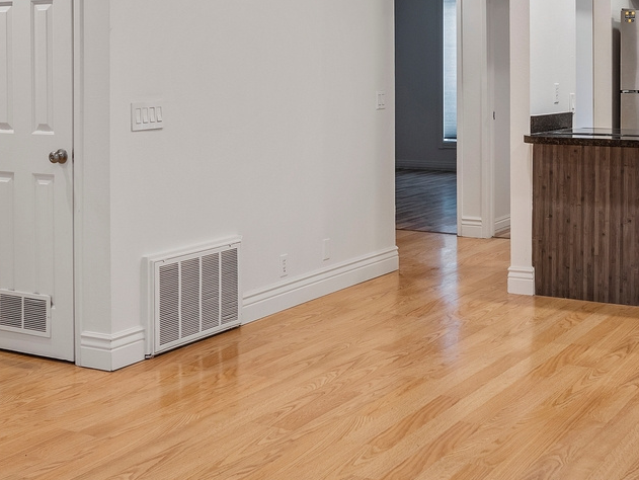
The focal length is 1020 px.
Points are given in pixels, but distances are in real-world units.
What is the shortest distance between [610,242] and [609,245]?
0.02 metres

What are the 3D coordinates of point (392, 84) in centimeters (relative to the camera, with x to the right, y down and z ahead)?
(49, -104, 677)

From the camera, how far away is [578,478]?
10.7 ft

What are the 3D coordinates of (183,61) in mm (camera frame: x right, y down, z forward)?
(-653, -863, 4917)

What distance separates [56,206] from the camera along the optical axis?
15.3ft

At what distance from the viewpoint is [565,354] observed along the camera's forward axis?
4.73m

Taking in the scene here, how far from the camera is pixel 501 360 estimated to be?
465 cm

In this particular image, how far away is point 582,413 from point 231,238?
212 cm

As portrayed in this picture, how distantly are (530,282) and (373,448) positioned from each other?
106 inches

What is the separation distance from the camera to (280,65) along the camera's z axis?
5.61 m

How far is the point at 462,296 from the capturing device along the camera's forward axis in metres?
6.01

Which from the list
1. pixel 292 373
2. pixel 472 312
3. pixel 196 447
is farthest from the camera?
pixel 472 312

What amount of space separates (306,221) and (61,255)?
5.52 ft

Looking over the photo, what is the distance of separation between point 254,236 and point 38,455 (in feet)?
7.11

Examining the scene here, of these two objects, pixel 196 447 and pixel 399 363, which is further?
pixel 399 363

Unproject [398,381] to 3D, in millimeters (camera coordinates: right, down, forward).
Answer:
(340, 606, 4369)

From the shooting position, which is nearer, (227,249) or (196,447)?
(196,447)

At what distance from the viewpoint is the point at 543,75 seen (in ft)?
19.7

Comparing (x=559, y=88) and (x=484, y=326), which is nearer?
(x=484, y=326)

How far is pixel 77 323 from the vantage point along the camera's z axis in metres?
4.68

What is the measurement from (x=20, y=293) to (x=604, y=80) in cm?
443

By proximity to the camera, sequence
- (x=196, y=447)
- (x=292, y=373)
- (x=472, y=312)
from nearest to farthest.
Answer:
(x=196, y=447) < (x=292, y=373) < (x=472, y=312)

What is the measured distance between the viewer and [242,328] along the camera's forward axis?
5.37 meters
